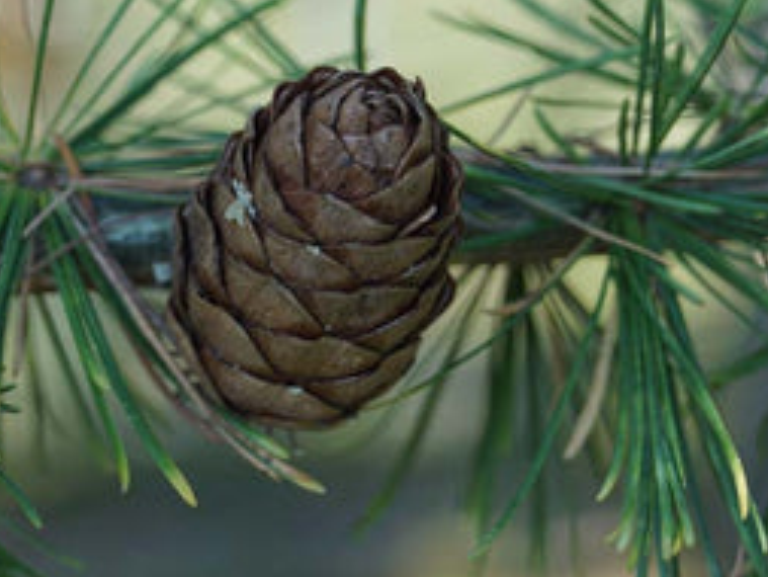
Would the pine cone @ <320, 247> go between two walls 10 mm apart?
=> no
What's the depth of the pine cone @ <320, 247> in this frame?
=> 17.3 cm
